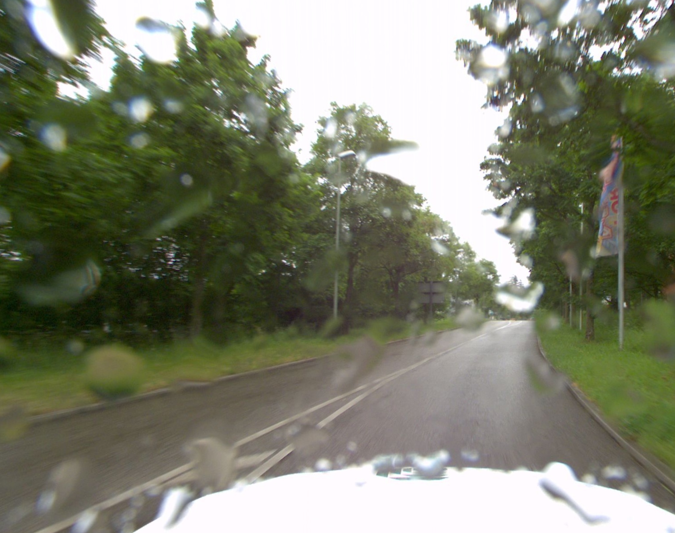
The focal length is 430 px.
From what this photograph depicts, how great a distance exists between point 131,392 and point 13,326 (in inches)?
457

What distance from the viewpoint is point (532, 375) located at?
8784mm

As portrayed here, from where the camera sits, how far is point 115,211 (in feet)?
42.9

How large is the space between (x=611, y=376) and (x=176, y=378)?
843 cm

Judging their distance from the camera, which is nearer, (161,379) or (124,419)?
(124,419)

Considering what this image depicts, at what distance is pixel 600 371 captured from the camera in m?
7.52

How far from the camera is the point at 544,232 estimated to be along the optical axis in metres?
23.0

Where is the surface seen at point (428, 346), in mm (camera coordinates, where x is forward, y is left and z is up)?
(18494, -4102, -3486)

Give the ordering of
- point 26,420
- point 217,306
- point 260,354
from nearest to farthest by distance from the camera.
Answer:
point 26,420 → point 260,354 → point 217,306

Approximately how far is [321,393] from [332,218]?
1626 cm

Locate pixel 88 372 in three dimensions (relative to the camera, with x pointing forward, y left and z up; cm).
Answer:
(970, 500, -220)

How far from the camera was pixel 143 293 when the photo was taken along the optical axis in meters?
22.8

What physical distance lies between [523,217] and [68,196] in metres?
14.8

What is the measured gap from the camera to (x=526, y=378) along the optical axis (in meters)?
8.55

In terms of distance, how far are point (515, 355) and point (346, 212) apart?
38.3 feet

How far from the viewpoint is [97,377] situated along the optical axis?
9.17m

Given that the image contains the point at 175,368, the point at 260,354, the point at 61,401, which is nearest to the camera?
the point at 61,401

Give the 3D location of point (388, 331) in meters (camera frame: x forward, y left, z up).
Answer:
(28.20, -3.53, -4.25)

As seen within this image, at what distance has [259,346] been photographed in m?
16.3

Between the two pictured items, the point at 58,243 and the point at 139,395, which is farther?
the point at 58,243

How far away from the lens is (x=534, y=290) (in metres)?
72.2

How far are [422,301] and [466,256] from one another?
97.8ft

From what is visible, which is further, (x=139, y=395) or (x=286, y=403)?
(x=139, y=395)
